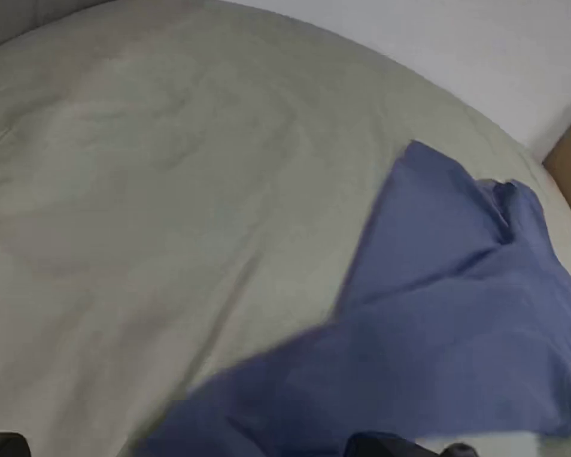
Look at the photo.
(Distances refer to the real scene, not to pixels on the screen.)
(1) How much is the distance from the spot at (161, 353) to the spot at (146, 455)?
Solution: Estimated: 5.2 cm.
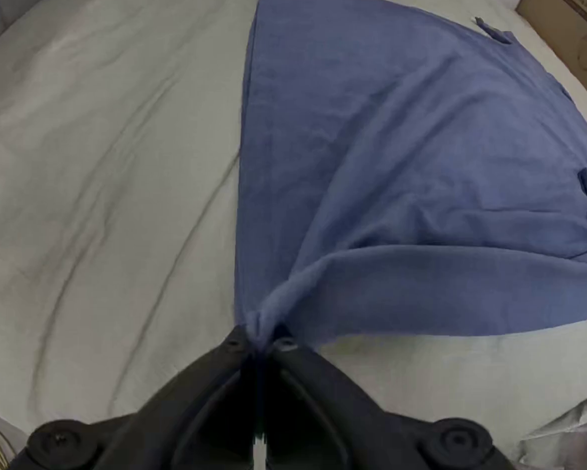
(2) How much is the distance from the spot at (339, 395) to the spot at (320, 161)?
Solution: Estimated: 15.1 cm.
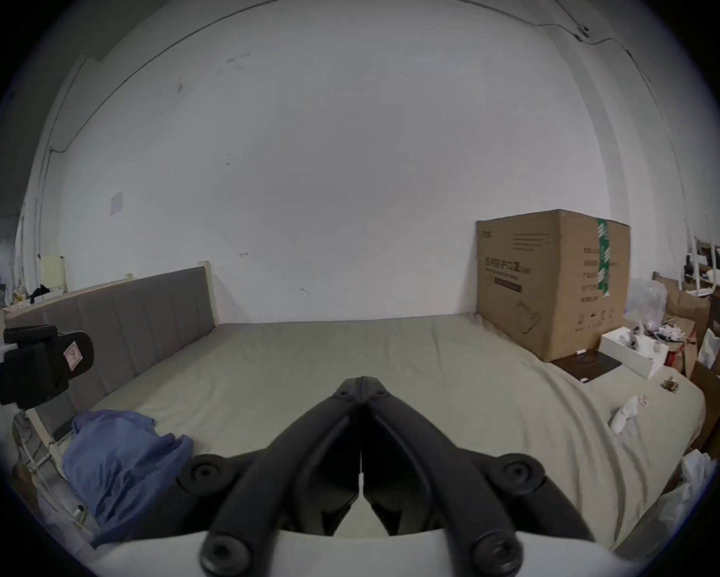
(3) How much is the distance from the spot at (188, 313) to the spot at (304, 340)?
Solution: Estimated: 63.1 cm.
